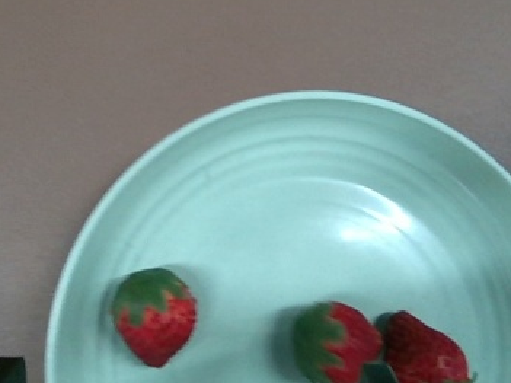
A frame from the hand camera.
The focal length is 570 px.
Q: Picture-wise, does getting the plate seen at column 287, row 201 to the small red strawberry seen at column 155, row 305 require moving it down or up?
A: down
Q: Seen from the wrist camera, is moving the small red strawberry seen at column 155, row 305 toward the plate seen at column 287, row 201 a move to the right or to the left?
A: right
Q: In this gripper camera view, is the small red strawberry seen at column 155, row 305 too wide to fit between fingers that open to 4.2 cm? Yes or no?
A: No
